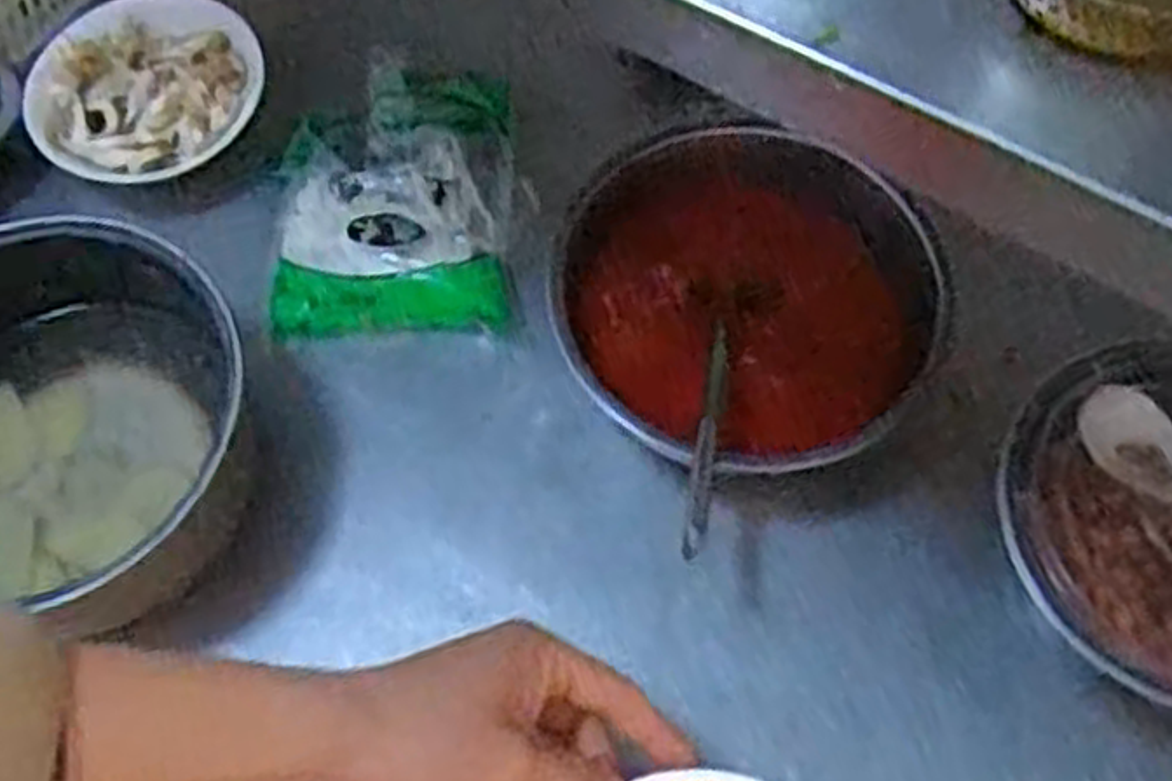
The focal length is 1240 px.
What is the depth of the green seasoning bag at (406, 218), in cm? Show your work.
Endpoints: (390, 59), (390, 335)
Actual size ≈ 16.3 cm
Size in the image = 335 − 59 = 276 px
Distance = focal length × actual size ÷ size in the image = 1240 × 16.3 ÷ 276 = 73.2 cm
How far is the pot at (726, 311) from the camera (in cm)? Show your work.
Endpoints: (652, 138), (852, 464)
Actual size ≈ 20.9 cm
Size in the image = √((852 − 652)² + (464 − 138)²) = 382 px
Distance = focal length × actual size ÷ size in the image = 1240 × 20.9 ÷ 382 = 67.8 cm
